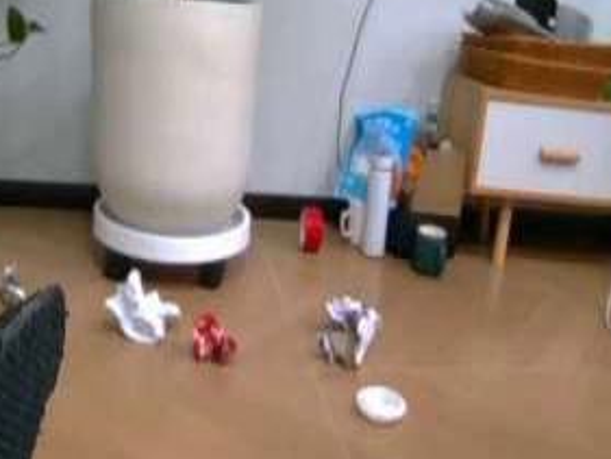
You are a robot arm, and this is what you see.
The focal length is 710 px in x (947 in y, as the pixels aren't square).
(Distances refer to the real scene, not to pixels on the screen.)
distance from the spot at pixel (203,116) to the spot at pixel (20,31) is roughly 0.45 metres
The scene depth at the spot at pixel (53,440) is 1.08 metres.
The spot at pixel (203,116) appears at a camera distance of 1.55 metres.
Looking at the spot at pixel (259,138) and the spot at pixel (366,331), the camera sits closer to the spot at pixel (366,331).
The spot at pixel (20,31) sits 1.59 metres from the camera.
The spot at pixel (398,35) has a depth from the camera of 2.14 metres.
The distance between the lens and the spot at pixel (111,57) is 1.54 metres.
